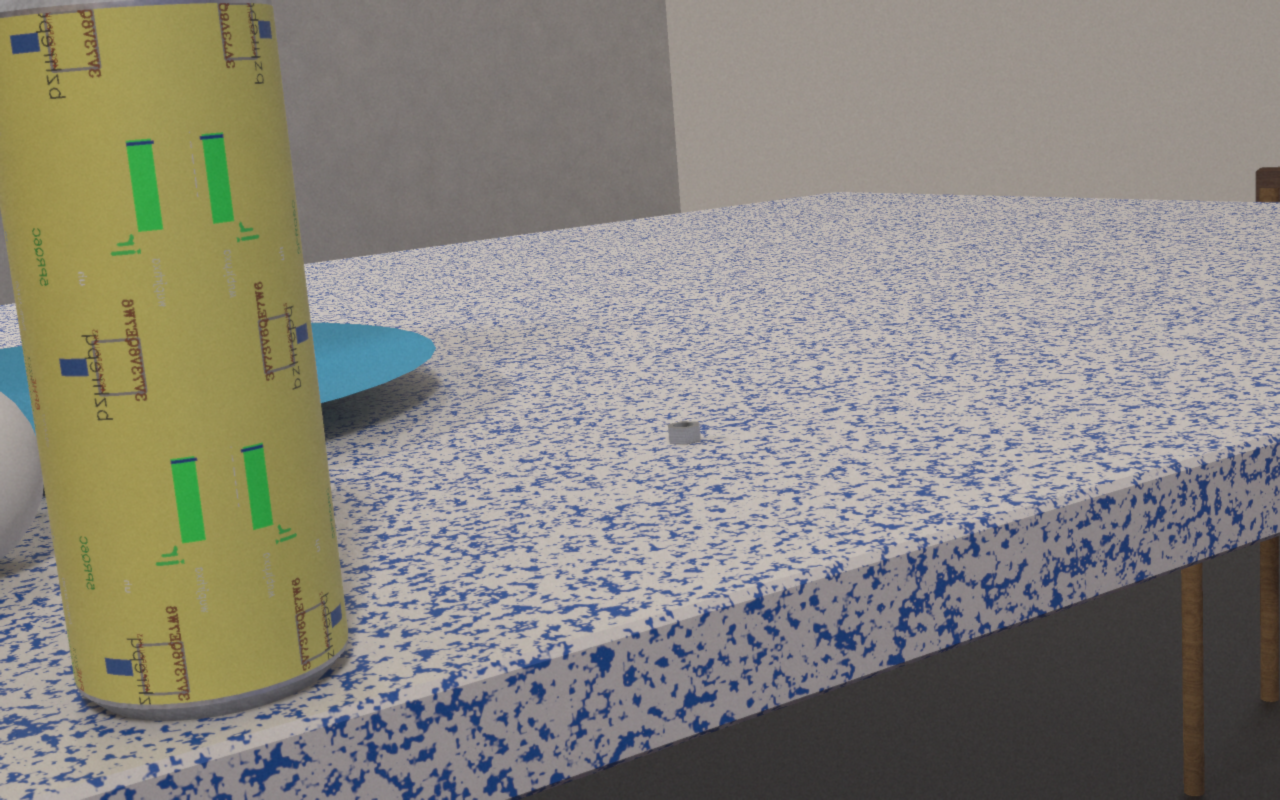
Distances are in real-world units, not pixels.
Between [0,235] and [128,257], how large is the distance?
3.654 metres

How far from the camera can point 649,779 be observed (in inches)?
96.93

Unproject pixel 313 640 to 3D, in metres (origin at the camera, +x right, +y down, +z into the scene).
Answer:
(-0.062, 0.046, 0.305)

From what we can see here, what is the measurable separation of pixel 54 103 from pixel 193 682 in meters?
0.106

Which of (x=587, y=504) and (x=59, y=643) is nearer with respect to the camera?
(x=59, y=643)

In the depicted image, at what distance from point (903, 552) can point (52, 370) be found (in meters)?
0.191

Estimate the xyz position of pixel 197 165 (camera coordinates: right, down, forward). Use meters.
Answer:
(-0.077, -0.041, 0.279)

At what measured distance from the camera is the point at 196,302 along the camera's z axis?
11.10 inches

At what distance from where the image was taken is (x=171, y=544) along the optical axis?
0.288 meters

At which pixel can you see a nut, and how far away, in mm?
(684, 432), 486 mm

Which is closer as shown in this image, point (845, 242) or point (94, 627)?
point (94, 627)

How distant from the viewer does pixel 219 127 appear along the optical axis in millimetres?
281

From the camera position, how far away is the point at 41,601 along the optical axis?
38.0cm

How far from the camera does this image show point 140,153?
0.901ft

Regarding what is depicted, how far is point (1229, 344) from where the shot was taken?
0.576 metres

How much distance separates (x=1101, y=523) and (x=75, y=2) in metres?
0.271

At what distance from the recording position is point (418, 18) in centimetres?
467.5

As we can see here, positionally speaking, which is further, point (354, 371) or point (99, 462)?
point (354, 371)
